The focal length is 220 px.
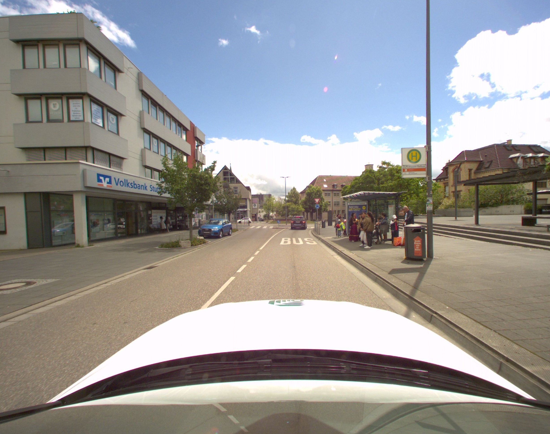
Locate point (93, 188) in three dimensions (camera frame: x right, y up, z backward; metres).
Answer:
(-9.98, 1.55, -12.36)

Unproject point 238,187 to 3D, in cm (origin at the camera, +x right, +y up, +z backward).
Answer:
(-1055, 859, -6476)

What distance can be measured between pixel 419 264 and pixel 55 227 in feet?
57.8

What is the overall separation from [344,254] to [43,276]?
368 inches

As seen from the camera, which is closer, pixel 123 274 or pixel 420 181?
pixel 123 274

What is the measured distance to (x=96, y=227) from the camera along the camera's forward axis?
603 inches

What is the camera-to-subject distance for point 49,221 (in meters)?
12.2

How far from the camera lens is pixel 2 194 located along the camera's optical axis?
12.0m

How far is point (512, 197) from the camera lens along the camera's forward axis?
25.7 m

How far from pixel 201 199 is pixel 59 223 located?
7.78m

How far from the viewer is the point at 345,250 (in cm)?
887

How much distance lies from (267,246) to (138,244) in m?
7.73

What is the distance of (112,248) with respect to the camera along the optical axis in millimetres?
11864

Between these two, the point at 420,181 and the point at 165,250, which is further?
the point at 420,181

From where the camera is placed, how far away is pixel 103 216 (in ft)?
52.4

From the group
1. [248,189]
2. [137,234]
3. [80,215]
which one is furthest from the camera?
[248,189]

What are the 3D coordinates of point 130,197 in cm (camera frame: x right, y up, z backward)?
(-1064, 141, -1648)

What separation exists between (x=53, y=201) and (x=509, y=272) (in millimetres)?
19370

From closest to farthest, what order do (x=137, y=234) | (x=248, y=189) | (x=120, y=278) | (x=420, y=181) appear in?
1. (x=120, y=278)
2. (x=137, y=234)
3. (x=420, y=181)
4. (x=248, y=189)

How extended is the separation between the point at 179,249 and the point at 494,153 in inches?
1844

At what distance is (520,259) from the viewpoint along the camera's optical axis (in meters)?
5.50

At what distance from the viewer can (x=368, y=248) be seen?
8.99 metres
